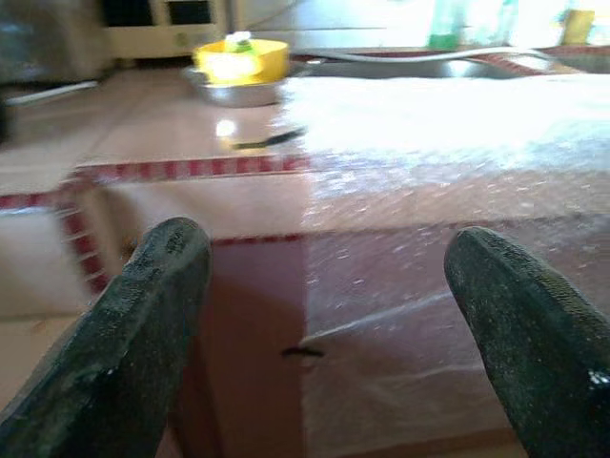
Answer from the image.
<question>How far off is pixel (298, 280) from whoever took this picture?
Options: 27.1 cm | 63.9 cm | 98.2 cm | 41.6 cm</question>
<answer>41.6 cm</answer>
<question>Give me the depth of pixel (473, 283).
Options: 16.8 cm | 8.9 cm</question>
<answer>8.9 cm</answer>
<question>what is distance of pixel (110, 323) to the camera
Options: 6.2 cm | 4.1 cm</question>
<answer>6.2 cm</answer>
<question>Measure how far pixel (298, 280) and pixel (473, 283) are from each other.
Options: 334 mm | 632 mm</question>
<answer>334 mm</answer>
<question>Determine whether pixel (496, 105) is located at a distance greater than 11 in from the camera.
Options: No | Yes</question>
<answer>Yes</answer>
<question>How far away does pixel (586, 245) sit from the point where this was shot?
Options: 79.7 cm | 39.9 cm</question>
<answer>39.9 cm</answer>
